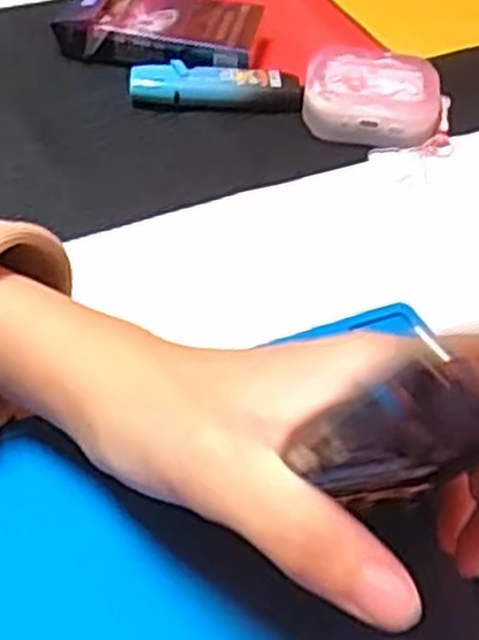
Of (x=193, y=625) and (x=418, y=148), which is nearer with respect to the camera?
(x=193, y=625)

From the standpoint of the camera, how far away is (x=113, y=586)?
269 millimetres

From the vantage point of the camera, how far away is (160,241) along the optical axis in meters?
0.384

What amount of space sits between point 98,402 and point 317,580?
0.080 metres

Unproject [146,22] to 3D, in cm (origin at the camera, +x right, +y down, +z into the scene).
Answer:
(-4.8, -15.4, 45.4)

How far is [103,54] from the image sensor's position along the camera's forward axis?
453 millimetres

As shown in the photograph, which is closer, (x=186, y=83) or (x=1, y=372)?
(x=1, y=372)

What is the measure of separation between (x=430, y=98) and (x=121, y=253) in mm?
165

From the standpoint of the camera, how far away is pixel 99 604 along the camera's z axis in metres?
0.268

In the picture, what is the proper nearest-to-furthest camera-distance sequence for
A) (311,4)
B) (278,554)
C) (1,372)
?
(278,554) → (1,372) → (311,4)

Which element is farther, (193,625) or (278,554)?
(193,625)

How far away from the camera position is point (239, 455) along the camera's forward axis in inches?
8.18

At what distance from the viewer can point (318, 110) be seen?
0.411 meters

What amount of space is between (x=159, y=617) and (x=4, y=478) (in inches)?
2.65

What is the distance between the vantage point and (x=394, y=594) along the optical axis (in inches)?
7.48

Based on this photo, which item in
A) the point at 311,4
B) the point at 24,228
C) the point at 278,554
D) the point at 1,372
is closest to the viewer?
the point at 278,554

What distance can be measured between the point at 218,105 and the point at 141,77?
0.131 feet

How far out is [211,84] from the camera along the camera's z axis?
0.432 metres

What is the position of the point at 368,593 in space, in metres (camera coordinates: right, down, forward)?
(0.028, 0.058, 0.191)

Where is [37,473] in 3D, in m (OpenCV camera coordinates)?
(-0.064, 0.048, 0.290)

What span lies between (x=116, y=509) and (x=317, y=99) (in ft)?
0.722

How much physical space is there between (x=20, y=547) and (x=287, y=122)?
0.806 feet

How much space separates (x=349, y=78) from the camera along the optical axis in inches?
16.29
